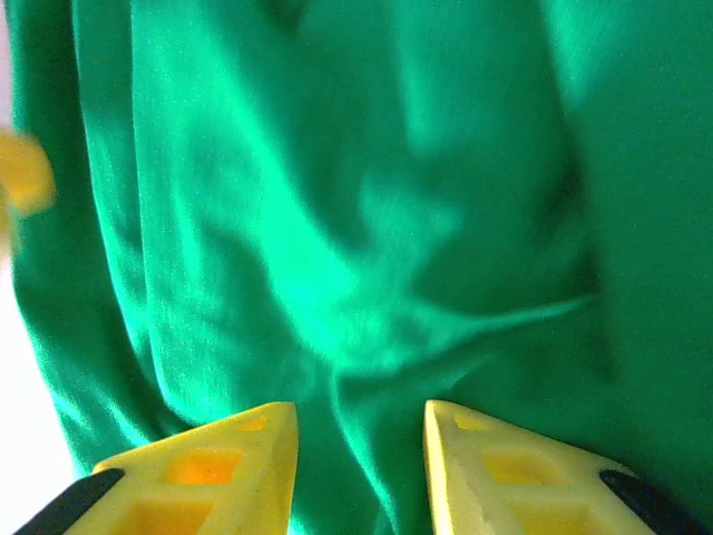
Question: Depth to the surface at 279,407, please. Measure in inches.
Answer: 3.4 in.

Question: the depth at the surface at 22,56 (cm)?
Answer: 14.2 cm.

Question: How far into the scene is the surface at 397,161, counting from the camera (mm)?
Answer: 77 mm.

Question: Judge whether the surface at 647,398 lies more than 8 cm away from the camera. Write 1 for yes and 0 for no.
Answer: 0

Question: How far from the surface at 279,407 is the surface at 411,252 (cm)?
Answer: 4.0 cm.

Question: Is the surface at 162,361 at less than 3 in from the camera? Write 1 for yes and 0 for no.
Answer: 0

